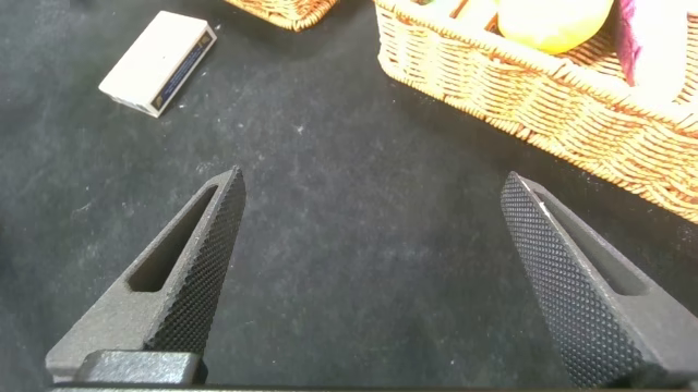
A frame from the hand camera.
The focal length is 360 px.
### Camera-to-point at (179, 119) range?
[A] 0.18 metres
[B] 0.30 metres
B

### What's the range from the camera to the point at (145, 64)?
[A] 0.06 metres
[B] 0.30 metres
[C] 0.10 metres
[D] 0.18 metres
B

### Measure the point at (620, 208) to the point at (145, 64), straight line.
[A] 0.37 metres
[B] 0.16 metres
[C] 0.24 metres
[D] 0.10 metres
A

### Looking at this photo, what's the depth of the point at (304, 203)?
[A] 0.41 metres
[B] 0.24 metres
B

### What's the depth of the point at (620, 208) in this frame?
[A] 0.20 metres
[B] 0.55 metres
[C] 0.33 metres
A

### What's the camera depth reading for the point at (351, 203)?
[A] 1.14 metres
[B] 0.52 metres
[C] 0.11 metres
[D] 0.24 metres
D

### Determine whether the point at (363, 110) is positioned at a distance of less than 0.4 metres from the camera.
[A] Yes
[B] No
A

